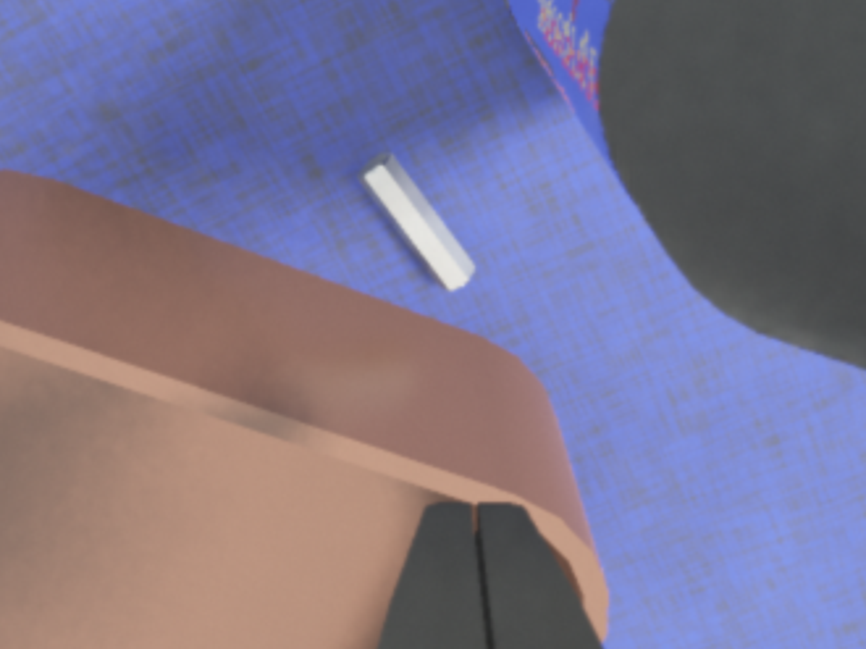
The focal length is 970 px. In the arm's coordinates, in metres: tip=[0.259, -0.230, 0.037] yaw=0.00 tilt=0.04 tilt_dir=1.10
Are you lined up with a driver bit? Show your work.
Driver bit: at (415, 222)
Where the gripper would land: (431, 220)
Error right in the image ~ -0.004 m
Error up in the image ~ 0.001 m
Image right, in the arm's axes = (cos(yaw), sin(yaw)) = (cos(0.00), sin(0.00)) = (1.000, 0.000)
Image up, in the arm's axes = (-sin(yaw), cos(yaw)) = (0.000, 1.000)
Move = error right * image right + error up * image up = -0.004 * (1.000, 0.000) + 0.001 * (0.000, 1.000) = (-0.004, 0.001) m
New position = tip + move = (0.259, -0.230) + (-0.004, 0.001) = (0.255, -0.229) m
Length of the move = sqrt((-0.004)**2 + 0.001**2) = 0.004 m
Lined up (within 0.02 m)? 0.004 < 0.02, so yes
